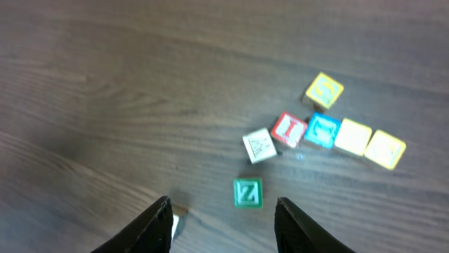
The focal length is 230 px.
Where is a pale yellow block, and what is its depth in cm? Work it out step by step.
Position in the image: (386, 148)
Edges: (378, 163), (392, 136)
Span in pixels = √((392 - 378)² + (163 - 136)²) = 30 px
Actual span ≈ 3.0 cm
Distance = focal length · actual span / span in pixels = 230 · 3.0 / 30 = 23.0 cm
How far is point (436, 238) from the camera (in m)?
0.228
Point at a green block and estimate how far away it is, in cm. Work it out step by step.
Position in the image: (247, 185)
Edges: (248, 178), (248, 208)
Span in pixels = 208 - 178 = 30 px
Actual span ≈ 3.1 cm
Distance = focal length · actual span / span in pixels = 230 · 3.1 / 30 = 23.8 cm
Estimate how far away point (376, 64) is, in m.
0.264
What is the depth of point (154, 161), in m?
0.300
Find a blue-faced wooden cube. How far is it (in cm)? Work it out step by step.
Position in the image: (323, 127)
Edges: (317, 145), (327, 117)
Span in pixels = √((327 - 317)² + (145 - 117)²) = 30 px
Actual span ≈ 3.2 cm
Distance = focal length · actual span / span in pixels = 230 · 3.2 / 30 = 24.5 cm
